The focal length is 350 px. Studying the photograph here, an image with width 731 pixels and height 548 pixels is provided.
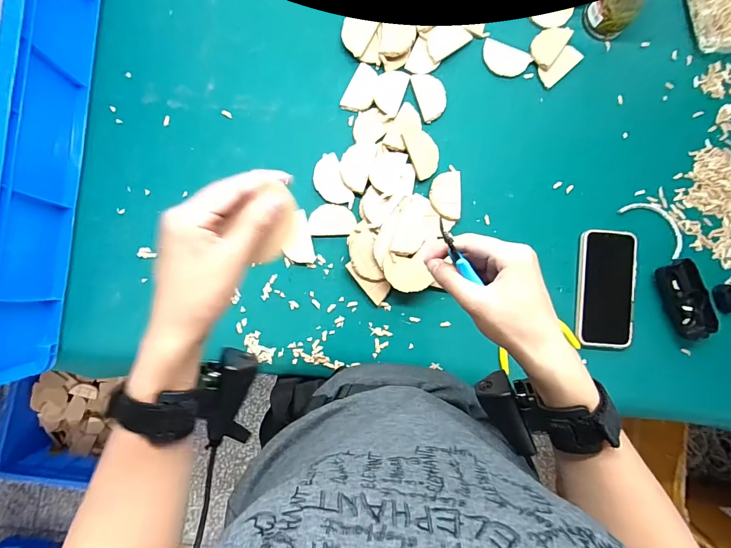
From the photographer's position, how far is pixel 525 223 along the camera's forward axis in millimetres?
516

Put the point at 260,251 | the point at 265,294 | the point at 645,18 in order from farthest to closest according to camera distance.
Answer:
the point at 645,18 > the point at 265,294 > the point at 260,251

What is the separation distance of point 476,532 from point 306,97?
0.517m

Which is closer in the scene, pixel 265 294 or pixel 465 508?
pixel 465 508

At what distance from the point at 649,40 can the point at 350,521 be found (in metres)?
0.736

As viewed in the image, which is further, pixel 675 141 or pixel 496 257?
pixel 675 141

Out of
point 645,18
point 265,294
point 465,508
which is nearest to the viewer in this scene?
point 465,508

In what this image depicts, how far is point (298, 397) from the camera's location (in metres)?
0.411

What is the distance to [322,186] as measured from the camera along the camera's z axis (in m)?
0.490

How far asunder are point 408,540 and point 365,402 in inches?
6.18

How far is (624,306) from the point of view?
1.655ft

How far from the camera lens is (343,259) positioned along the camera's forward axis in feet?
1.604

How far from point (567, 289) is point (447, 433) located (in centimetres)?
36.1

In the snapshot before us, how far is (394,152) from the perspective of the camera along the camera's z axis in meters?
0.492

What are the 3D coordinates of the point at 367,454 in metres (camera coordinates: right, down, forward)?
(0.001, 0.115, 0.225)

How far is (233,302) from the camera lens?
47.4cm

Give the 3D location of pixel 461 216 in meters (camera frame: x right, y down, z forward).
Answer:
(0.136, -0.082, 0.501)

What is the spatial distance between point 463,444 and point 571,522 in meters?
0.074

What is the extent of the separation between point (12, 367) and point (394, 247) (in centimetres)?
46.2

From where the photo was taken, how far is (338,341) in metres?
0.482

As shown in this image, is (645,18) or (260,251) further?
(645,18)

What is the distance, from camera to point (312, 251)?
485 millimetres

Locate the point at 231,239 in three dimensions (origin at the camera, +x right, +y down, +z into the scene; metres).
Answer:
(-0.091, -0.023, 0.240)
